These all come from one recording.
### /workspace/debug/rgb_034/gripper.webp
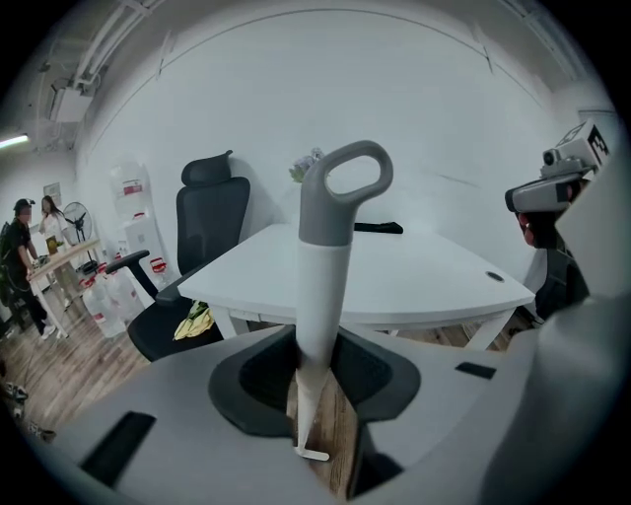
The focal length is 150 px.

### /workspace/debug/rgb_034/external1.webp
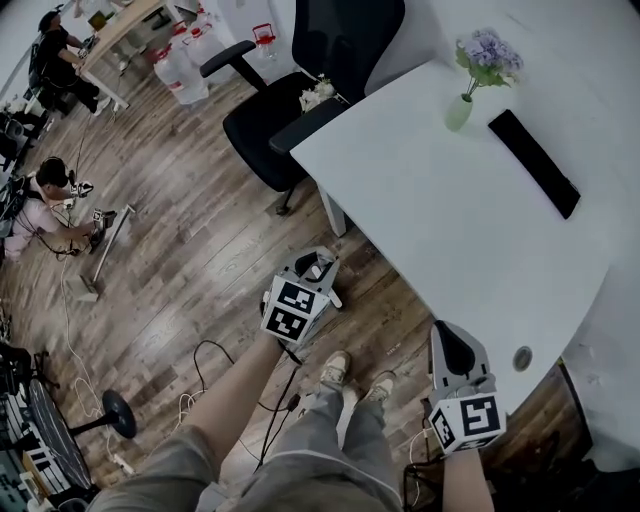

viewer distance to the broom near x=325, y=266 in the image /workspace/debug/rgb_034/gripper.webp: 6.9 centimetres.
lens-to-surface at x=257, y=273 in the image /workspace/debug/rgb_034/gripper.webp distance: 31.5 centimetres.
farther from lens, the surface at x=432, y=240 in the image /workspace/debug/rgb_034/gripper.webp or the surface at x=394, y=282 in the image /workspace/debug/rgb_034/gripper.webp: The surface at x=432, y=240 in the image /workspace/debug/rgb_034/gripper.webp.
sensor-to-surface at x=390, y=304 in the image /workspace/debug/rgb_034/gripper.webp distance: 22.8 centimetres.
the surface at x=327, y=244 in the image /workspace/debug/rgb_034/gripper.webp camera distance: 6.6 centimetres.
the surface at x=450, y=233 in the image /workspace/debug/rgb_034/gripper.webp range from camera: 69.7 centimetres.
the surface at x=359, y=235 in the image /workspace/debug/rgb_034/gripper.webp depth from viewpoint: 60.0 centimetres.
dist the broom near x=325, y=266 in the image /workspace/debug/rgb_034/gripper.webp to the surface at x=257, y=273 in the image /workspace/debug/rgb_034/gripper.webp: 28.1 centimetres.
